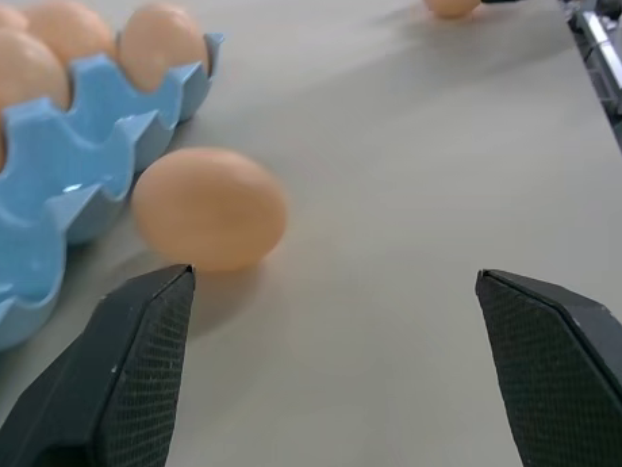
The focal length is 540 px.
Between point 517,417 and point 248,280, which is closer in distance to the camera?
point 517,417

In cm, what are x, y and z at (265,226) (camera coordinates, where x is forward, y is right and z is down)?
(17.3, -1.5, -0.2)

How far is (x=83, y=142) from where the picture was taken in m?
0.205

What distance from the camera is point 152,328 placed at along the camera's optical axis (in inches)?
2.96

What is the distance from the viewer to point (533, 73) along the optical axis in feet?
0.933

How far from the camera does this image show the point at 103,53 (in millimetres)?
257

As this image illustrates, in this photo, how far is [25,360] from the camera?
16.2cm

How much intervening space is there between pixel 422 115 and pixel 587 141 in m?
0.073

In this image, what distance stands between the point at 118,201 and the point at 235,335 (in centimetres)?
6.3

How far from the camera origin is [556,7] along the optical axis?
350mm

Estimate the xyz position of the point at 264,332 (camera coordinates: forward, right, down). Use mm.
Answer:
(166, -15, 31)

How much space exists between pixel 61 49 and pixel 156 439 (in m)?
0.225

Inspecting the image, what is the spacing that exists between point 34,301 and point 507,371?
0.439 ft

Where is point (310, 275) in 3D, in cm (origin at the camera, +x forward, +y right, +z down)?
(18.4, 0.0, 1.5)

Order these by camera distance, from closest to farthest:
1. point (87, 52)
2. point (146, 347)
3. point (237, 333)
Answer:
point (146, 347) → point (237, 333) → point (87, 52)

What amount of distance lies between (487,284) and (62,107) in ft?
0.647

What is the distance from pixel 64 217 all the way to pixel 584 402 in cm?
14.4

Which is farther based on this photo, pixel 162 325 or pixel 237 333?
pixel 237 333

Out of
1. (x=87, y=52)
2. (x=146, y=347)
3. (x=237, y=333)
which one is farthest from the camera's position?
(x=87, y=52)

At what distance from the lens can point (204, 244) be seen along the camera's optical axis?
0.173m

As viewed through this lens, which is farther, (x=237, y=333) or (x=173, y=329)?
(x=237, y=333)

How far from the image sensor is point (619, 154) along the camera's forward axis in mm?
226

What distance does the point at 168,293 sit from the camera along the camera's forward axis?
3.37 inches
